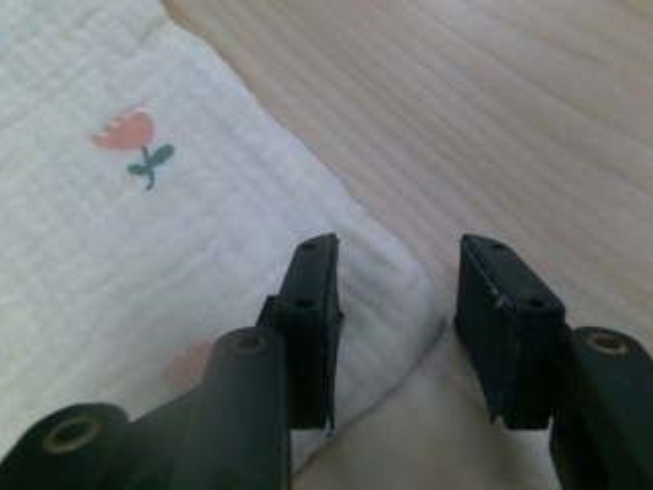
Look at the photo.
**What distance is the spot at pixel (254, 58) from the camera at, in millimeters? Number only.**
148

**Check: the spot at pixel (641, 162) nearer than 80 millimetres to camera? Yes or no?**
no

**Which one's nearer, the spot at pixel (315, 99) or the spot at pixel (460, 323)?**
spot at pixel (460, 323)

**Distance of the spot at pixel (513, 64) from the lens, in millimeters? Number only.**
136

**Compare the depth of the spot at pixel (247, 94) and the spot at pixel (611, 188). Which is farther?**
spot at pixel (247, 94)

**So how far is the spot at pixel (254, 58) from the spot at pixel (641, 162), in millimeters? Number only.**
123

